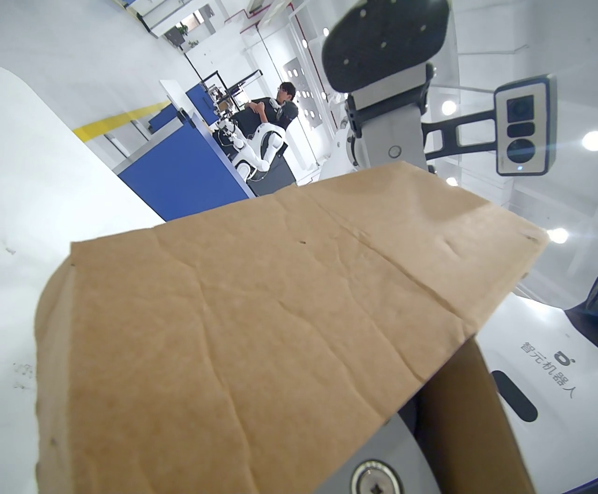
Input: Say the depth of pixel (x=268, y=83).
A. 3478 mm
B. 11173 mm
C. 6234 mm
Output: C.
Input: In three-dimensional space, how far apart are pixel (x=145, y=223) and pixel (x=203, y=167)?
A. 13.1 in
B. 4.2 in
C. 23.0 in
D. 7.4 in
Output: C.
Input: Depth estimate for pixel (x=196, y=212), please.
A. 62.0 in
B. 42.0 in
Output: B.
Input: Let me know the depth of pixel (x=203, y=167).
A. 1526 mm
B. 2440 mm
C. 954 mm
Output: C.
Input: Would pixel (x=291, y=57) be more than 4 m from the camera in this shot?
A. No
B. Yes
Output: B.
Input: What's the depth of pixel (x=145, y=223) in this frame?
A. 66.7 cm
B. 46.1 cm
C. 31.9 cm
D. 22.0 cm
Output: B.
